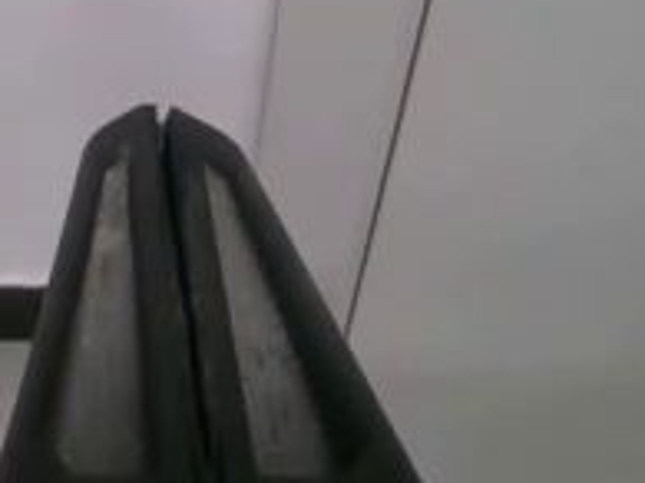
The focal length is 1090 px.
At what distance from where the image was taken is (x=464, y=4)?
0.48 metres

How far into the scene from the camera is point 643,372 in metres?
0.71

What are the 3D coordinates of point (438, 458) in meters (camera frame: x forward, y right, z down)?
(0.743, 0.070, 0.141)

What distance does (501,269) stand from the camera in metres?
0.61

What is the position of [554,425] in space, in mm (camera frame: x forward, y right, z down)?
(738, 141, 116)

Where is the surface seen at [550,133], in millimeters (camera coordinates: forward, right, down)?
(548, 104, -52)

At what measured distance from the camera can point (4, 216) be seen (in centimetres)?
84.8

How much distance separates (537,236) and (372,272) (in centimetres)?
8.7

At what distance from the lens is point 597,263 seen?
2.053 feet

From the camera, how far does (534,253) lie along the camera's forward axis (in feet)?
2.00

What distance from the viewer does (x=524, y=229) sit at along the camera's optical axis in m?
0.59

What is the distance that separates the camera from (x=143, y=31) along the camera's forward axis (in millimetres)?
753

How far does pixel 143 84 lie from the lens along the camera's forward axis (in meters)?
0.78
